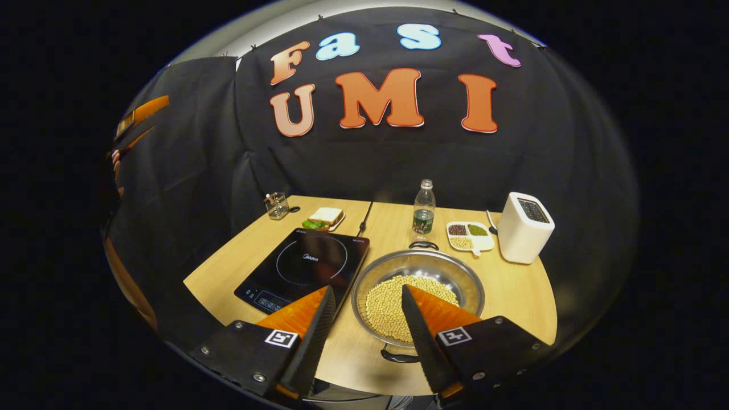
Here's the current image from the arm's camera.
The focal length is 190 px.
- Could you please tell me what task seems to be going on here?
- A two-fingered gripper is reaching toward a metal pan of yellow beans, seemingly for a cooking task.
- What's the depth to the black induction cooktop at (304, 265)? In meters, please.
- About 0.360 m.
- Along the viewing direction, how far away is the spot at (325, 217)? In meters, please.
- About 0.563 m.
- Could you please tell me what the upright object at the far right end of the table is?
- A white box-shaped device with a dark panel
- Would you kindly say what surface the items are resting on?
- A light wooden table
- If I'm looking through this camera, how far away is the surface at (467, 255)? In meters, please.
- About 0.414 m.
